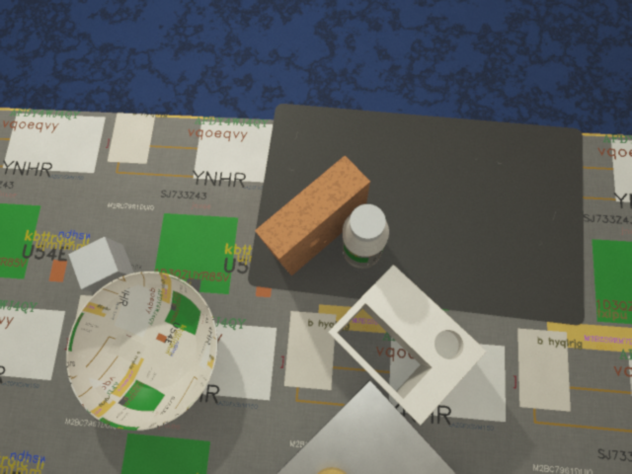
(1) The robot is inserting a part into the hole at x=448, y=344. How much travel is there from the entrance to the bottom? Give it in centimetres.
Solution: 2
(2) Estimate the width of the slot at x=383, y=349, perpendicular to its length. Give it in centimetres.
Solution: 4
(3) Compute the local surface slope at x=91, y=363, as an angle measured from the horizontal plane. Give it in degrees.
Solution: 48
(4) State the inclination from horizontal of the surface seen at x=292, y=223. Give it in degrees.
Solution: 0
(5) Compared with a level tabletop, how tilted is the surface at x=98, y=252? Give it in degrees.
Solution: 0
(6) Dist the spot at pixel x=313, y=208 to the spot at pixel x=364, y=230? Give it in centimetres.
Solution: 5
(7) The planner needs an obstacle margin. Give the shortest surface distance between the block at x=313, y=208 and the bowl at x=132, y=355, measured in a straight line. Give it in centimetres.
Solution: 8
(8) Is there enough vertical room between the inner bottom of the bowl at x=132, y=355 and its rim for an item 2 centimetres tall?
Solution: yep
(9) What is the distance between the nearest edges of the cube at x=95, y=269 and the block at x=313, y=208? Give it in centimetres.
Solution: 15
